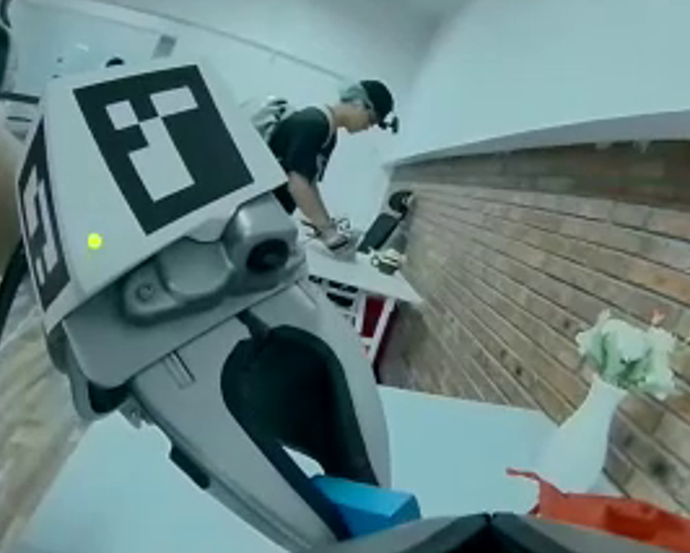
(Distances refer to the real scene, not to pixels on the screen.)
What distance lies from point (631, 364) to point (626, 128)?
548mm

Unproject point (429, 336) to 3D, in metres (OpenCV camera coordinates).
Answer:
(0.371, 0.268, 1.749)

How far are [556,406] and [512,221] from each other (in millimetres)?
706

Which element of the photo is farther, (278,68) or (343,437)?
(278,68)

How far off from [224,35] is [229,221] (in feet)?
15.340

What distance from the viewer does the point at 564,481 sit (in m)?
0.493

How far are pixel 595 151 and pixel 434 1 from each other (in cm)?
346.4

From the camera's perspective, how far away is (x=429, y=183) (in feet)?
8.486

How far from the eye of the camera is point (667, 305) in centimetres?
54.2

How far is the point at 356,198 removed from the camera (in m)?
4.001

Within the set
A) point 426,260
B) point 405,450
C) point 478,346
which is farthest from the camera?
point 426,260

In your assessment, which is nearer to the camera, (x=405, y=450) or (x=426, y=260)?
(x=405, y=450)

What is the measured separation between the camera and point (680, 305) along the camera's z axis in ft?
1.682

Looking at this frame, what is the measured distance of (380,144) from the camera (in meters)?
3.922

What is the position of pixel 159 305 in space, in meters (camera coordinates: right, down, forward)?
(-0.064, 0.009, 0.140)

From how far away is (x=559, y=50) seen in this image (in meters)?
1.007

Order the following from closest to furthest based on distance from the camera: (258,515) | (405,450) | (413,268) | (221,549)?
(258,515) → (221,549) → (405,450) → (413,268)

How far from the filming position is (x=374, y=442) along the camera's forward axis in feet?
0.555

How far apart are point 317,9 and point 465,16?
73.62 inches

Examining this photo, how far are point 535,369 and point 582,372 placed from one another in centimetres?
18.2

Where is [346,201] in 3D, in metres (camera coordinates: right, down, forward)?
(0.000, -0.739, 4.016)

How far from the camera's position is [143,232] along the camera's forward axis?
0.125m
